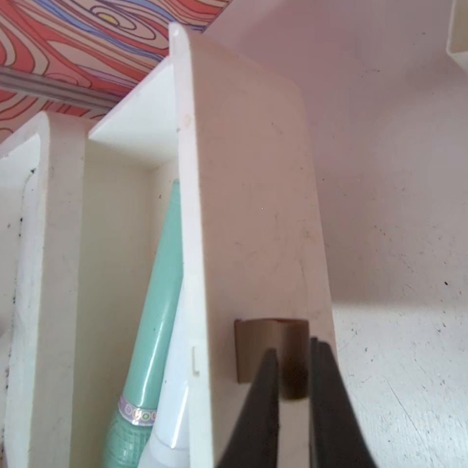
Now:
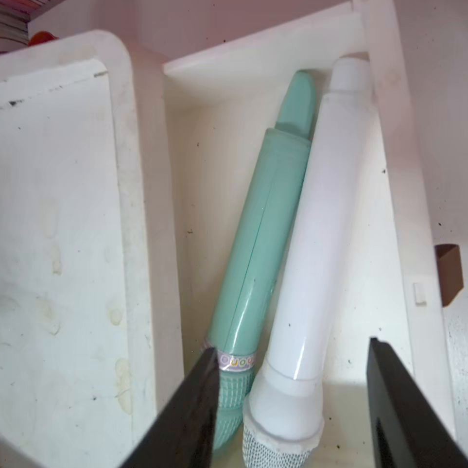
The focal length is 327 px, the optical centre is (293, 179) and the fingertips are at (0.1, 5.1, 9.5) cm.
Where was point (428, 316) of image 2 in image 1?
[200, 387]
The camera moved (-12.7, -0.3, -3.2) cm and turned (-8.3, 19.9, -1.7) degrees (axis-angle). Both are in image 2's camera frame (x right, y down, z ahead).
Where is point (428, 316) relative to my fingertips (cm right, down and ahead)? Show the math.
Match in image 1: (200, 387)
Lens distortion: small
With the camera's turn undone = (200, 387) rotated by (8.3, -19.9, 1.7) degrees = (66, 350)
Shift in x = 66 - 428 = -362 px
Pixels from centre = 66 - 293 = -227 px
Depth = (focal length * move right - pixels from centre * move ahead) / shift = (327 * (-12.7) - (-227) * (-3.2)) / (-362) = (-4152.9 - 726.4) / (-362) = -4879.3 / (-362) = 13.5 cm
Right of the camera: about 5.6 cm
Down from the camera: about 5.3 cm
From the fingertips = (right, down, depth) - fingertips = (5.6, 5.3, 13.5) - (0.1, 5.1, 9.5) = (5.5, 0.2, 4.0) cm
Would the fingertips close on that exact spot? no
